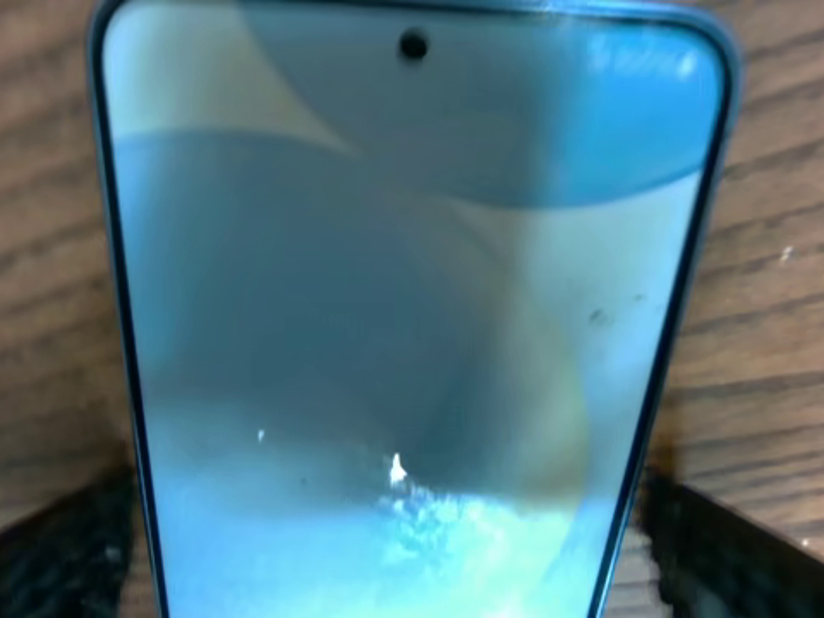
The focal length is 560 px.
How does the arm need to move the fingertips, in the gripper frame, to reach the phone? A rough figure will do. Tell me briefly. Answer: 0 centimeters right, 6 centimeters up and 1 centimeter back, gripper frame.
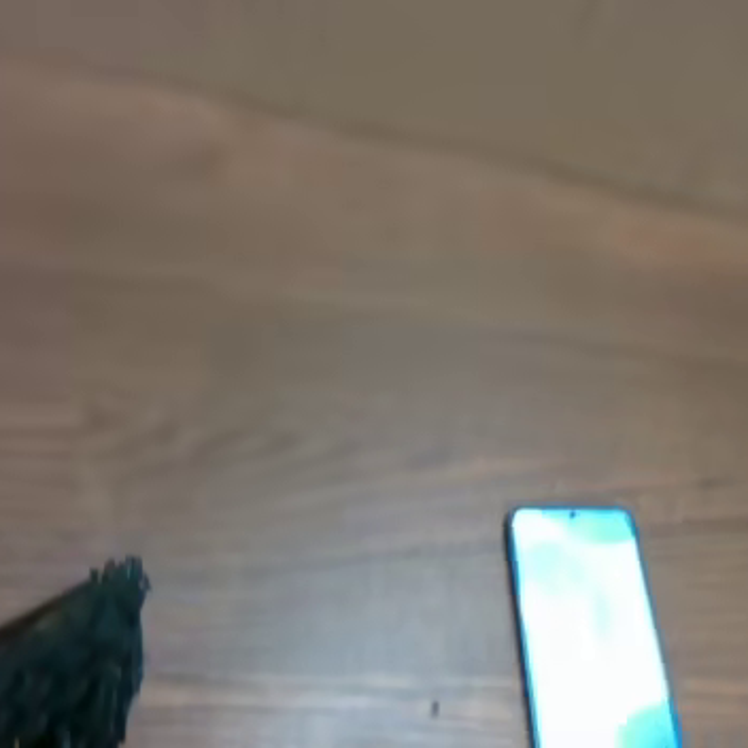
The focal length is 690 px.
How does the arm need to move the fingertips, in the gripper frame, to reach the phone at column 598, row 691? A rough figure will do. Tell me briefly. Answer: 6 centimeters right, 21 centimeters down and 16 centimeters forward, gripper frame.
